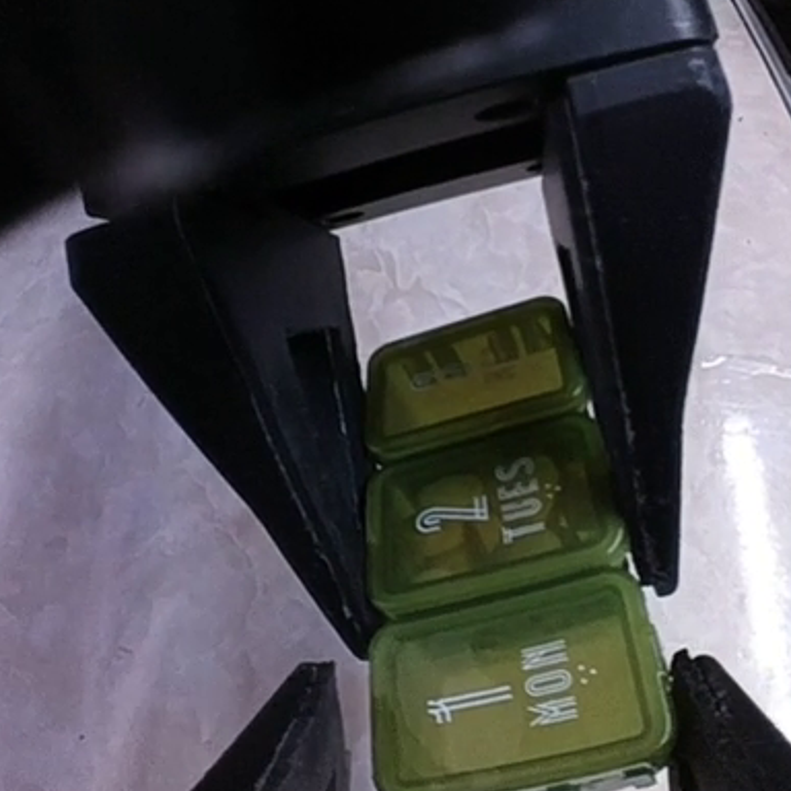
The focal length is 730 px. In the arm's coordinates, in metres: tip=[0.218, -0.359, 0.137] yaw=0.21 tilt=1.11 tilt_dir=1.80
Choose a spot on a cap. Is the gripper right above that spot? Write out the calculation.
Cap: pixel (522, 703)
Where the gripper would land: (503, 689)
Error right in the image ≈ 0.003 m
Error up in the image ≈ -0.003 m
Image right, in the arm's axes = (cos(yaw), sin(yaw)) = (cos(0.21), sin(0.21)) = (0.978, 0.208)
Image up, in the arm's axes = (-sin(yaw), cos(yaw)) = (-0.208, 0.978)
Move = error right × image right + error up × image up = 0.003 × (0.978, 0.208) + (-0.003) × (-0.208, 0.978) = (0.004, -0.002) m
Target = tip + move = (0.218, -0.359) + (0.004, -0.002) = (0.222, -0.361) m
Distance to move = √(0.004² + (-0.002)²) = 0.004 m
Lined up (within 0.02 m)? 0.004 < 0.02, so yes
